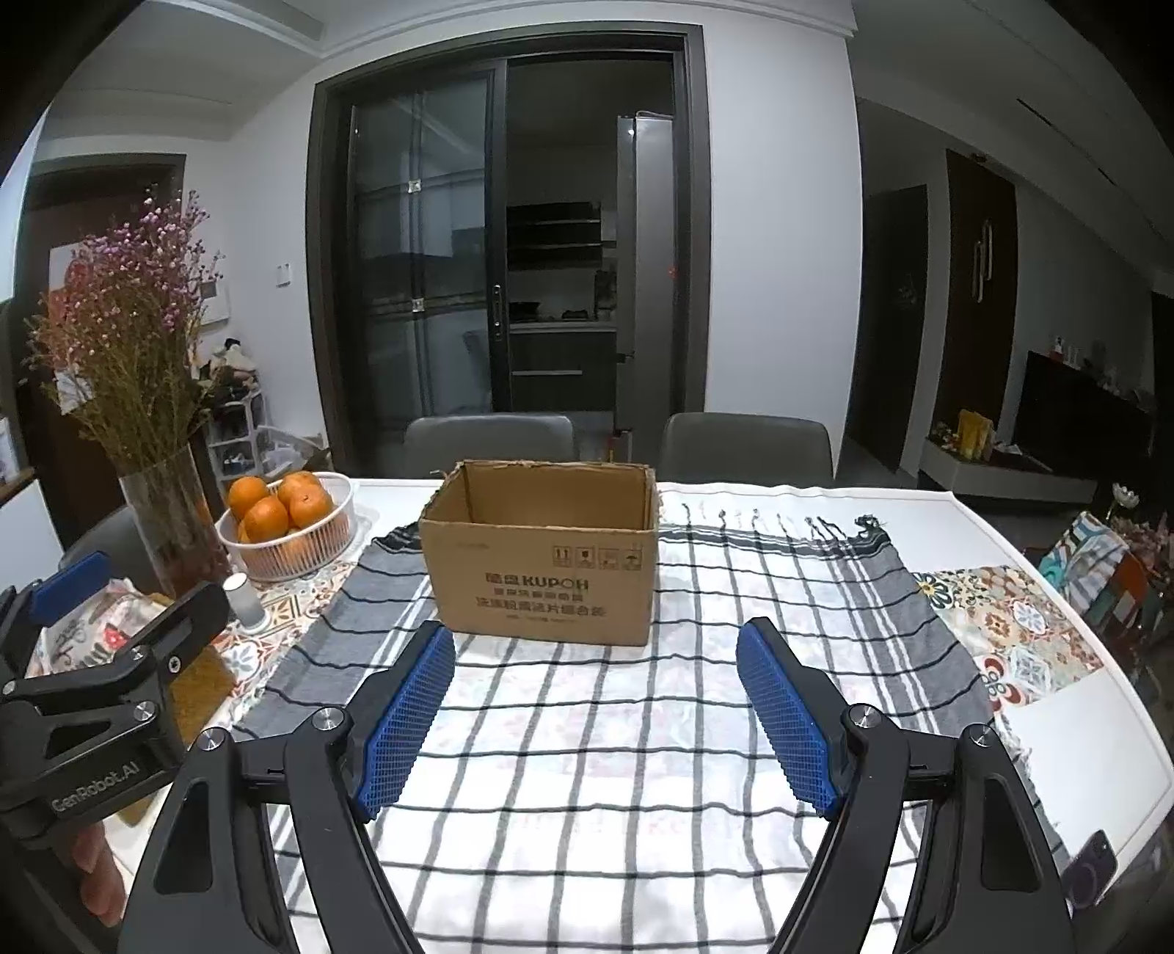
Planning a pinch grasp on the cardboard box at column 536, row 551: how wide is it, in inches?
=> Approximately 8.9 inches
Quick one: depth of the cardboard box at column 536, row 551, in inches?
=> Approximately 16.3 inches
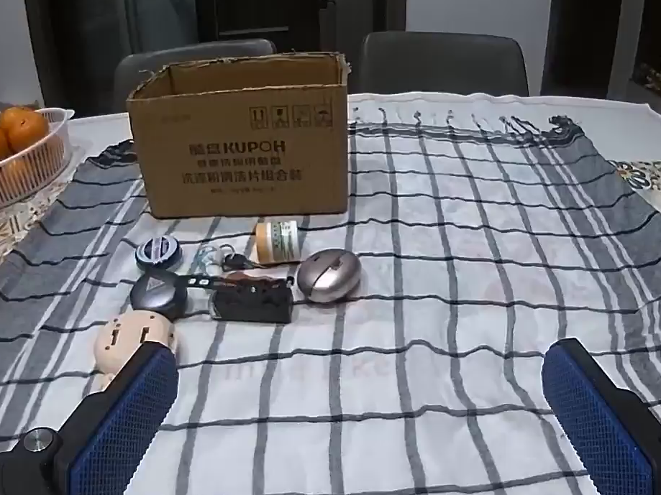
Planning a pinch grasp on the mouse at column 329, row 274: how wide is it, in inches?
=> Approximately 2.2 inches
Quick one: depth of the checked cloth at column 365, row 475, in inches?
=> Approximately 9.7 inches
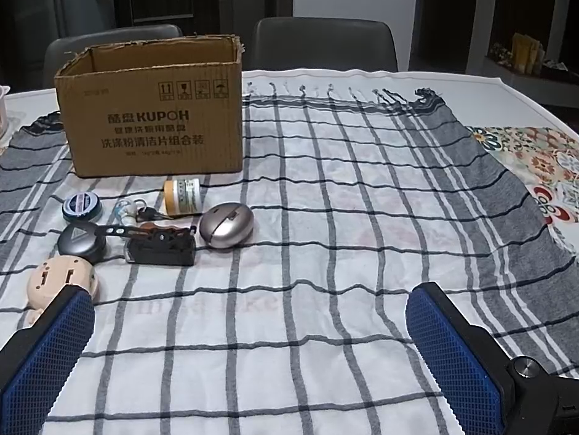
Quick one: depth of the cardboard box at column 142, row 108, in inches?
=> Approximately 17.1 inches
